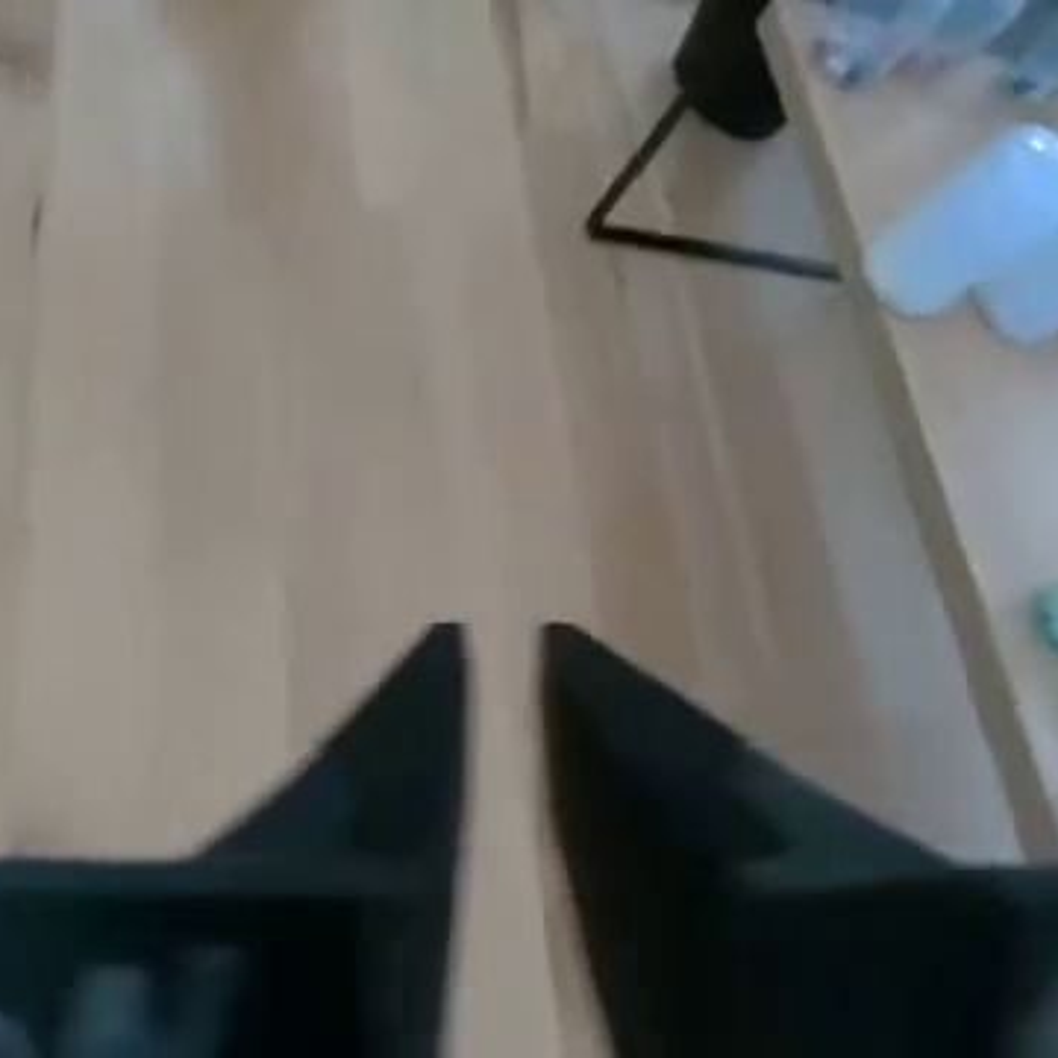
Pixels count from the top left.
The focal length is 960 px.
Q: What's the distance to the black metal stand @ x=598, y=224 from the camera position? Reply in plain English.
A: I'd say 0.525 meters.
